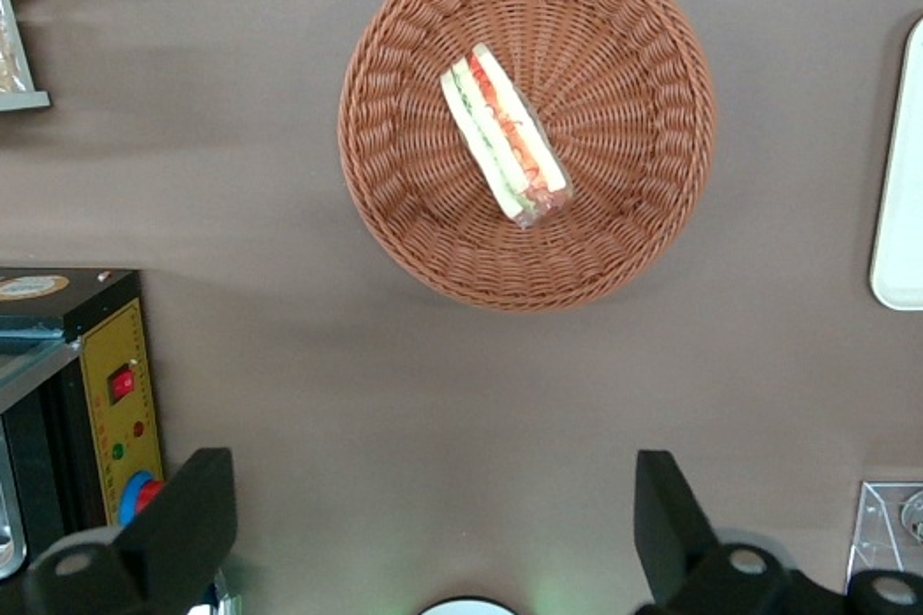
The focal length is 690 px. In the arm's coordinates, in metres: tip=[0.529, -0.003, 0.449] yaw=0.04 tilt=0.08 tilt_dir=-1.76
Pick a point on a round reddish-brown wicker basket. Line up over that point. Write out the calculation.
Round reddish-brown wicker basket: pixel (398, 189)
Where the gripper would land: (482, 181)
Error right in the picture ≈ -0.070 m
Error up in the picture ≈ -0.005 m
Picture right, in the arm's axes = (cos(yaw), sin(yaw)) = (cos(0.04), sin(0.04)) = (0.999, 0.040)
Picture up, in the arm's axes = (-sin(yaw), cos(yaw)) = (-0.040, 0.999)
Move = error right × picture right + error up × picture up = -0.070 × (0.999, 0.040) + (-0.005) × (-0.040, 0.999) = (-0.070, -0.008) m
Target = tip + move = (0.529, -0.003) + (-0.070, -0.008) = (0.459, -0.011) m
Distance to move = √((-0.070)² + (-0.008)²) = 0.070 m
Lined up before the move (within 0.02 m)? 0.070 ≥ 0.02, so no
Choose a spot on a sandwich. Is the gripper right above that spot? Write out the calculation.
Sandwich: pixel (504, 136)
Where the gripper would land: (482, 181)
Error right in the picture ≈ 0.019 m
Error up in the picture ≈ 0.045 m
Picture right, in the arm's axes = (cos(yaw), sin(yaw)) = (cos(0.04), sin(0.04)) = (0.999, 0.040)
Picture up, in the arm's axes = (-sin(yaw), cos(yaw)) = (-0.040, 0.999)
Move = error right × picture right + error up × picture up = 0.019 × (0.999, 0.040) + 0.045 × (-0.040, 0.999) = (0.017, 0.046) m
Target = tip + move = (0.529, -0.003) + (0.017, 0.046) = (0.546, 0.043) m
Distance to move = √(0.017² + 0.046²) = 0.049 m
Lined up (within 0.02 m)? 0.049 ≥ 0.02, so no
